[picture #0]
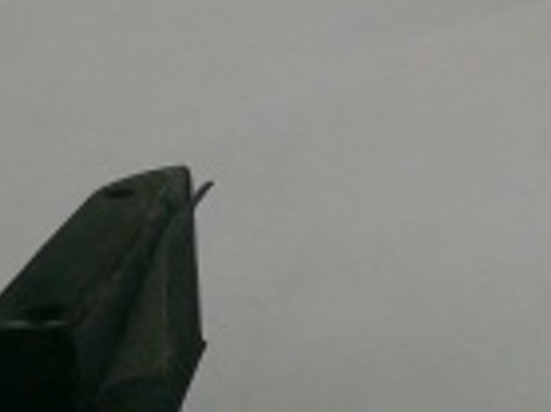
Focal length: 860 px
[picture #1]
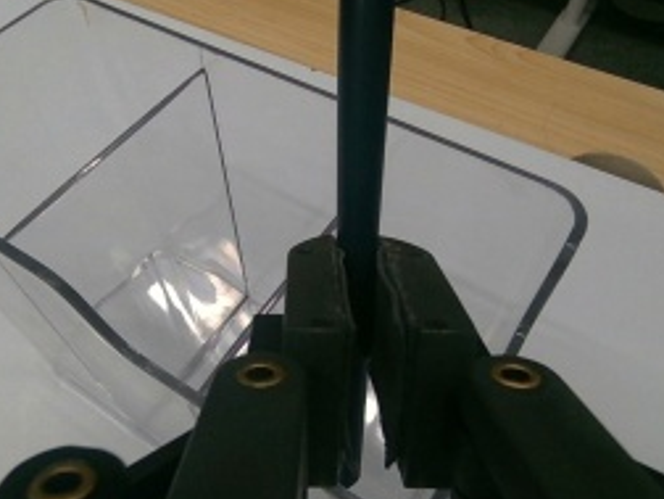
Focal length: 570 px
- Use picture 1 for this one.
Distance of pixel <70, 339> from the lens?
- about 4.7 inches
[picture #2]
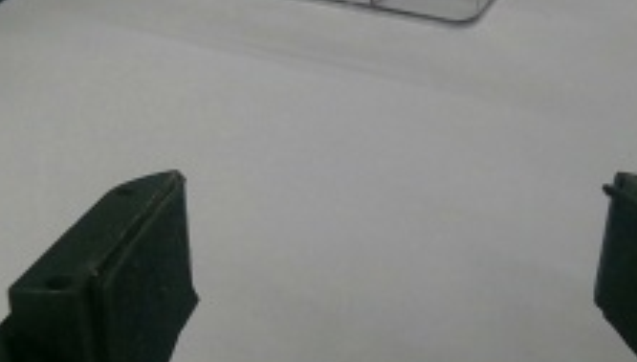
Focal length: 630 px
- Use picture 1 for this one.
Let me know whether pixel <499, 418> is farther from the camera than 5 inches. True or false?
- false
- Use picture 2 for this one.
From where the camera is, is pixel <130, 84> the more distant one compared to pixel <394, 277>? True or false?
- true
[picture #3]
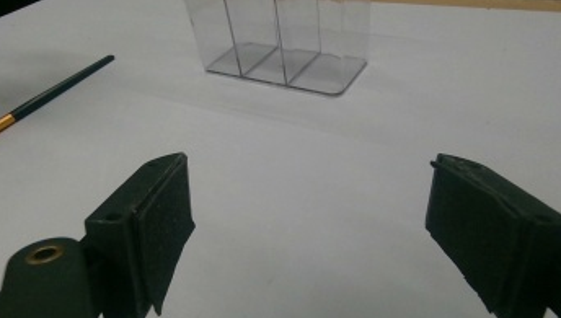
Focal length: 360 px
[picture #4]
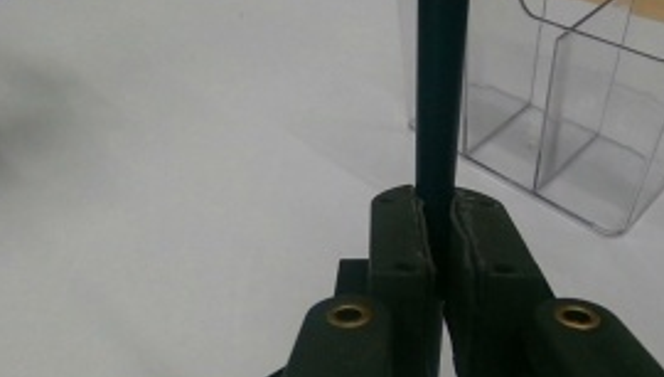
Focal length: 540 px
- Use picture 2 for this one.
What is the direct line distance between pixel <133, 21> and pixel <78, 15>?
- about 1.3 inches
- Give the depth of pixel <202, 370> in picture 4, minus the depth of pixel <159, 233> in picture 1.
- 2.7 inches
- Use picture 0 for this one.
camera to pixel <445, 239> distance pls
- about 7.9 inches
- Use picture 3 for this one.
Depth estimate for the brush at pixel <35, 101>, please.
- about 11.5 inches
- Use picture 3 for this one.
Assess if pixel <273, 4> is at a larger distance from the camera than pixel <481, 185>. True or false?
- true
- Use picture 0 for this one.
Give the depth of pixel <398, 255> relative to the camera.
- about 7.7 inches
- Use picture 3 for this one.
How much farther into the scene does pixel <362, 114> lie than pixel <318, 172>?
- about 1.3 inches
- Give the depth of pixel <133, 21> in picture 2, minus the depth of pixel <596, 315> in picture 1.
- 3.2 inches
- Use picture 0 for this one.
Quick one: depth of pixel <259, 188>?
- about 8.1 inches
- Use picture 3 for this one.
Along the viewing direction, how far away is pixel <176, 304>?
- about 5.9 inches
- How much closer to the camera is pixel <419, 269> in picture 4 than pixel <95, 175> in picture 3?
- 5.7 inches
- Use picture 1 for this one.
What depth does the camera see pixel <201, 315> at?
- about 7.6 inches
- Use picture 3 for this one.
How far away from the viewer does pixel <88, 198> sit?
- about 8.1 inches
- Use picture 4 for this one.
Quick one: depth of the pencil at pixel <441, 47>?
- about 3.2 inches
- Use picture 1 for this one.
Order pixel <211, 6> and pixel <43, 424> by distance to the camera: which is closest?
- pixel <43, 424>
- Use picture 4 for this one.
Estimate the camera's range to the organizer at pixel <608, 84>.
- about 7.0 inches
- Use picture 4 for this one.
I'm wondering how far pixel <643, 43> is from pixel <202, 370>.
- about 9.0 inches
